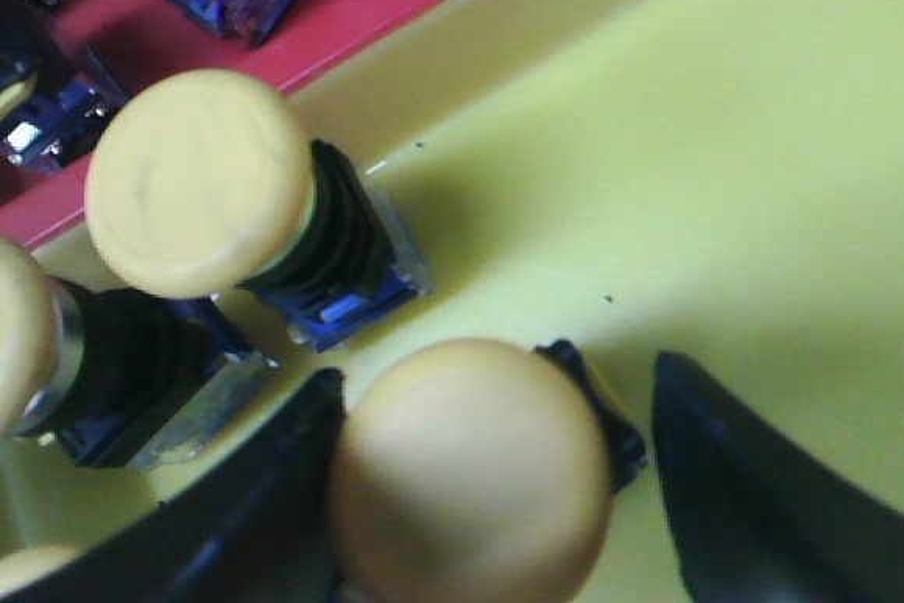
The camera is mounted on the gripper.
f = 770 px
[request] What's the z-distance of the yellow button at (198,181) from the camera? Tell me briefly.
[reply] The camera sees the yellow button at (198,181) at a depth of 12.3 cm.
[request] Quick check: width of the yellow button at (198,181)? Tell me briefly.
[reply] Measured across, the yellow button at (198,181) comes to 3.8 cm.
